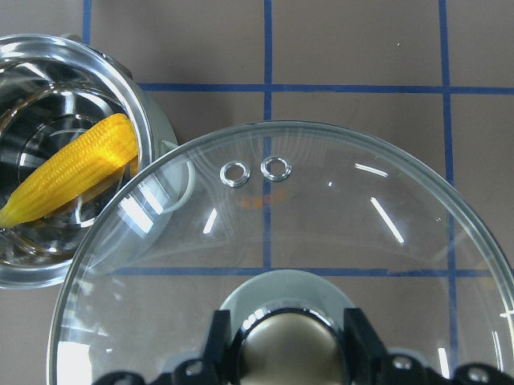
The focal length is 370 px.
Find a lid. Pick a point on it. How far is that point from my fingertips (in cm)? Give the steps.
Where the fingertips would meet: at (287, 329), depth ≈ 16.0 cm
Lid: at (432, 298), depth ≈ 43.0 cm
Ahead = object depth - fingertip depth = 43.0 - 16.0 = 27.0 cm
Right of the fingertips ≈ 18.7 cm
Down from the fingertips ≈ 6.6 cm
Distance = √(ahead² + right² + down²) = √(27.0² + 18.7² + 6.6²) = 33.5 cm
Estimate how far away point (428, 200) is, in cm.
21.1
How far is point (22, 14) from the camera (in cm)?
48.8
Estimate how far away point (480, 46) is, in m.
0.490
